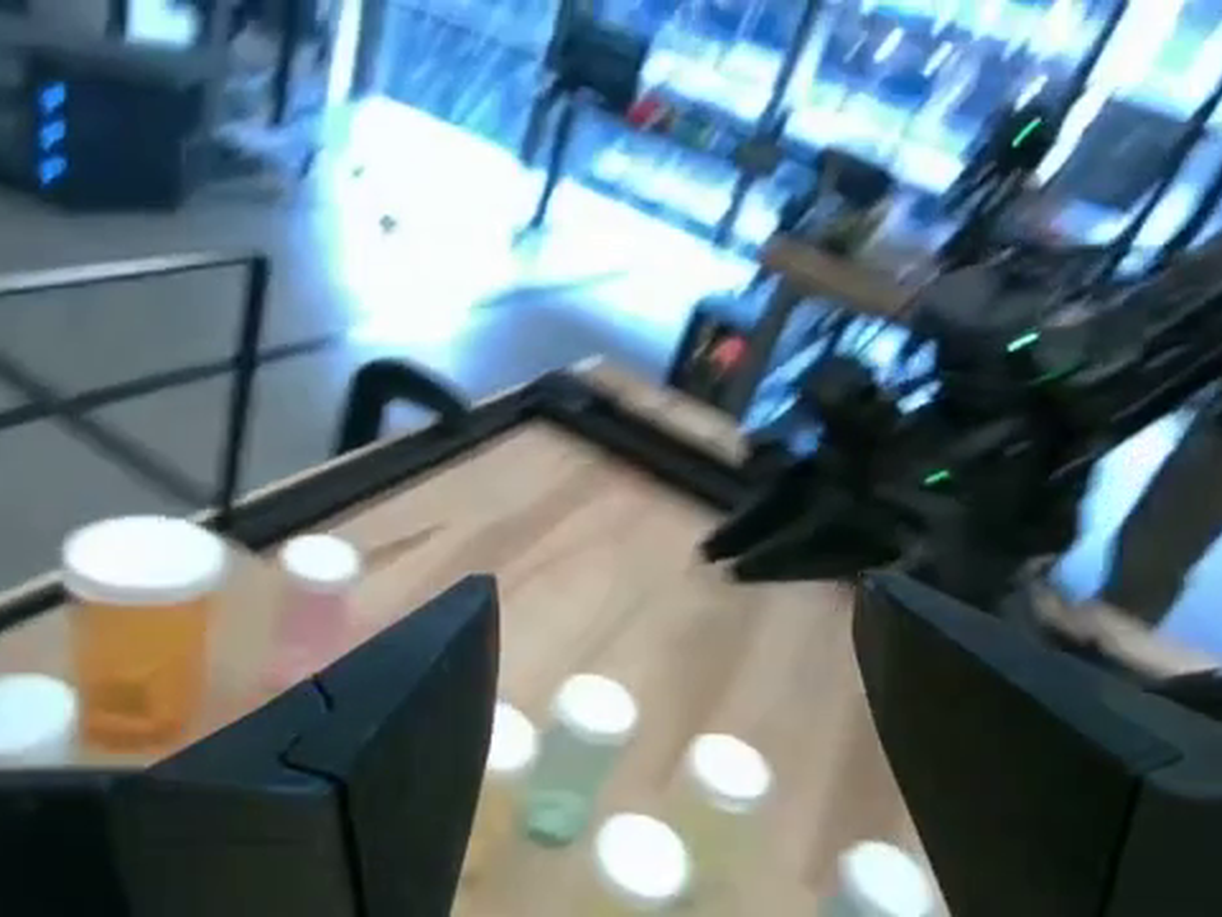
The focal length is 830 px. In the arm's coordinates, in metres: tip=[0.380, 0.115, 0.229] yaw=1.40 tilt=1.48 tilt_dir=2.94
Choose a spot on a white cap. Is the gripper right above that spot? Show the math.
White cap: pixel (138, 559)
Going straight down, the gripper lands: below the image
Error right in the image ≈ -0.126 m
Error up in the image ≈ 0.130 m
Image right, in the arm's axes = (cos(yaw), sin(yaw)) = (cos(1.40), sin(1.40)) = (0.170, 0.985)
Image up, in the arm's axes = (-sin(yaw), cos(yaw)) = (-0.985, 0.170)
Move = error right * image right + error up * image up = -0.126 * (0.170, 0.985) + 0.130 * (-0.985, 0.170) = (-0.149, -0.102) m
Target = tip + move = (0.380, 0.115) + (-0.149, -0.102) = (0.231, 0.013) m
Distance to move = sqrt((-0.149)^2 + (-0.102)^2) = 0.181 m
Lined up (within 0.02 m)? 0.181 >= 0.02, so no
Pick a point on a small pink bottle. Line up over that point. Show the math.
Small pink bottle: pixel (319, 556)
Going straight down, the gripper lands: below the image
Error right in the image ≈ -0.077 m
Error up in the image ≈ 0.164 m
Image right, in the arm's axes = (cos(yaw), sin(yaw)) = (cos(1.40), sin(1.40)) = (0.170, 0.985)
Image up, in the arm's axes = (-sin(yaw), cos(yaw)) = (-0.985, 0.170)
Move = error right * image right + error up * image up = -0.077 * (0.170, 0.985) + 0.164 * (-0.985, 0.170) = (-0.175, -0.048) m
Target = tip + move = (0.380, 0.115) + (-0.175, -0.048) = (0.205, 0.067) m
Distance to move = sqrt((-0.175)^2 + (-0.048)^2) = 0.181 m
Lined up to begin with (within 0.02 m)? 0.181 >= 0.02, so no
